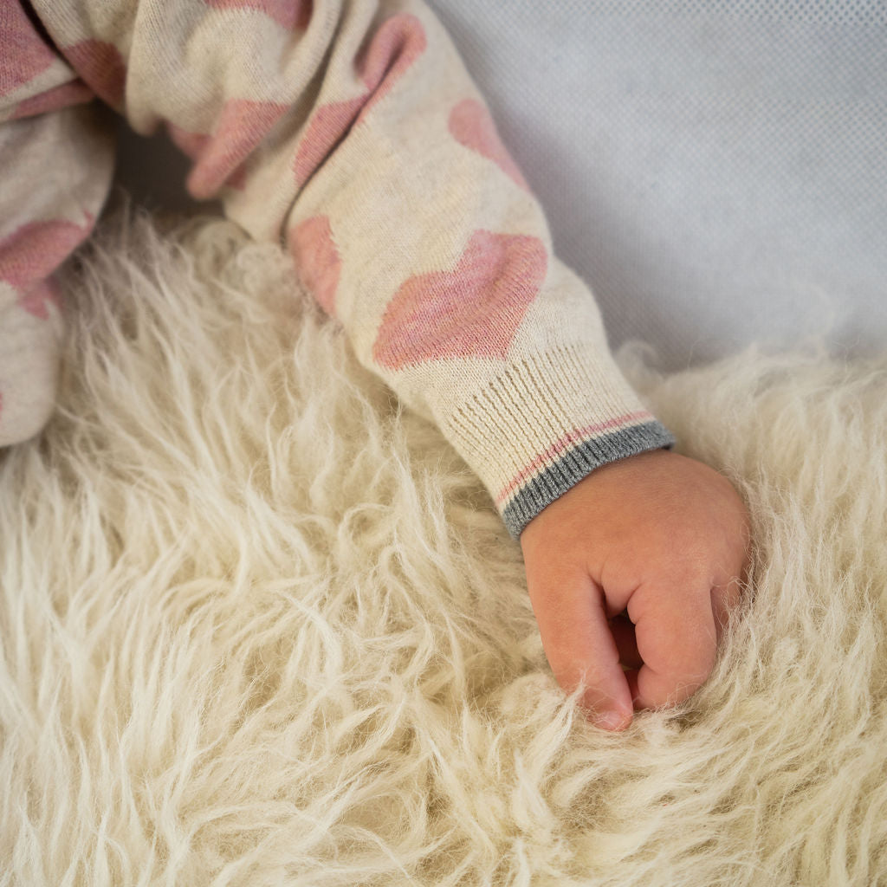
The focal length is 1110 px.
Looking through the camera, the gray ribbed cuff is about 29cm away.
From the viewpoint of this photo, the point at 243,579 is 30cm away.
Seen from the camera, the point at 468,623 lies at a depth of 30cm.
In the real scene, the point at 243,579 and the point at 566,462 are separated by 9cm, point to point.
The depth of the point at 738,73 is 33cm.
